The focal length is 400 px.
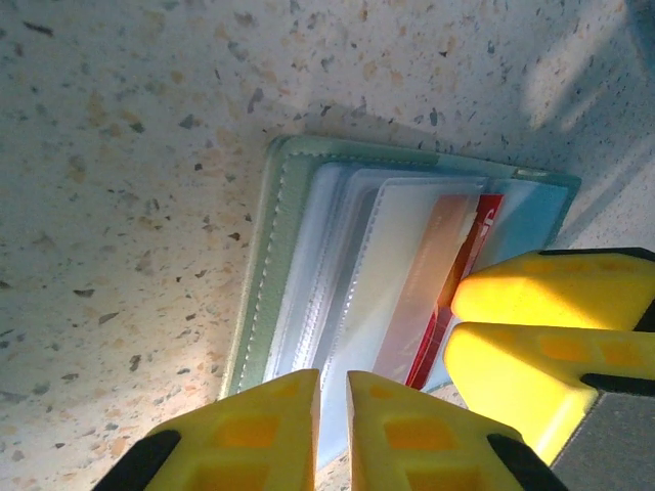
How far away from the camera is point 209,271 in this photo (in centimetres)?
8.9

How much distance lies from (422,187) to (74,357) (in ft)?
0.29

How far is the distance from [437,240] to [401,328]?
32mm

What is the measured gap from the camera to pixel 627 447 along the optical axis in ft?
0.28

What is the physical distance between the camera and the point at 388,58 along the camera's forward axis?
0.303 ft

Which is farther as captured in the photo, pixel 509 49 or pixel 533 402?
pixel 509 49

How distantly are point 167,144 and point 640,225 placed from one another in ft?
1.11

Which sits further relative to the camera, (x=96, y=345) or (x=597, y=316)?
(x=597, y=316)

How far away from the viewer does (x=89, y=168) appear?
66mm

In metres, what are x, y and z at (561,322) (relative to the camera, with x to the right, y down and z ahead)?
(0.081, 0.027, 0.136)

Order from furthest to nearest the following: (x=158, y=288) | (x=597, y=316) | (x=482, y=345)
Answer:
(x=597, y=316), (x=482, y=345), (x=158, y=288)

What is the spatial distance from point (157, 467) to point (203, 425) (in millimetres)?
11

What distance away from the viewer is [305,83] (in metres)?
0.08

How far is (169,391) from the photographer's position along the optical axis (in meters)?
0.10

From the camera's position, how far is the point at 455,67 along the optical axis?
107 mm

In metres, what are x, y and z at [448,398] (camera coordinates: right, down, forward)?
(0.064, 0.082, 0.211)

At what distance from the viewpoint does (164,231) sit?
79 millimetres
